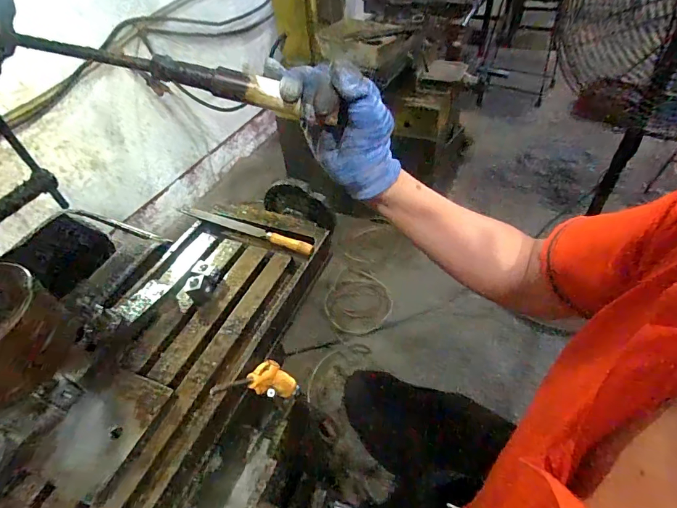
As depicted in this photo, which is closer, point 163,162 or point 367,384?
point 367,384

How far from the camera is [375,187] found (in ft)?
1.20

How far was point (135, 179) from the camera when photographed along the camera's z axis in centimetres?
190.4

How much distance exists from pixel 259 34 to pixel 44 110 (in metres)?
1.32

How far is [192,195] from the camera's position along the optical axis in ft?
7.34

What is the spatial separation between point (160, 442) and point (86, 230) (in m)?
0.45

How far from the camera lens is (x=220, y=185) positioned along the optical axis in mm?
2408

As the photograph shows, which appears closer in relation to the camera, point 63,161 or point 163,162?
point 63,161

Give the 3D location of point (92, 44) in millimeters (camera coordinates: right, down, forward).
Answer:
(-1158, -990, 1902)

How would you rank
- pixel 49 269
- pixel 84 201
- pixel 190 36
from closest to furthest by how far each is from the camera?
pixel 49 269 < pixel 84 201 < pixel 190 36

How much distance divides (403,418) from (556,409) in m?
0.44

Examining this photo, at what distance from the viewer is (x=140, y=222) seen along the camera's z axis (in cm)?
199.4

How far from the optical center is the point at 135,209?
1943 millimetres

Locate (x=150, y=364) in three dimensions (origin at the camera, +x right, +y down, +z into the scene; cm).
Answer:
(-24.4, 14.3, 52.4)

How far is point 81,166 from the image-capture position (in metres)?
1.63

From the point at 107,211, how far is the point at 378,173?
1.78m

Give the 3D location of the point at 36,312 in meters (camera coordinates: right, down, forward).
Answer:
(-0.354, 0.069, 0.472)

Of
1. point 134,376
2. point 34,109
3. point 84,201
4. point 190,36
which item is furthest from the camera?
point 190,36

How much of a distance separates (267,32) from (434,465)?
251.9 centimetres

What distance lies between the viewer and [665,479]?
18.4cm

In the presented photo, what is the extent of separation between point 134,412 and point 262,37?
7.993 feet

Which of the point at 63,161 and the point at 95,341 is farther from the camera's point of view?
the point at 63,161

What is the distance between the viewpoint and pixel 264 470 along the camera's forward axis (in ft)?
1.94
